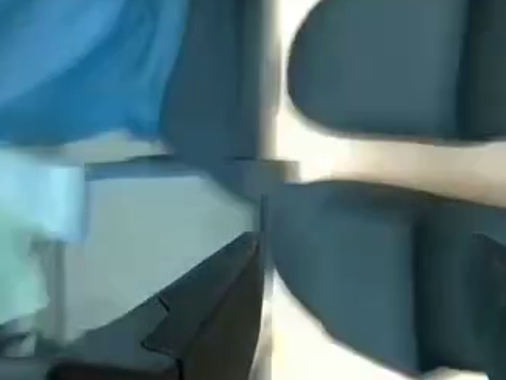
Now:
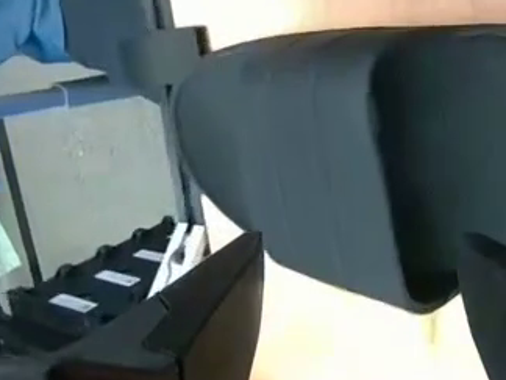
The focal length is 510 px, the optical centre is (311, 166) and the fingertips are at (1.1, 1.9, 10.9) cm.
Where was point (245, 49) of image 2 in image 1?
[328, 185]
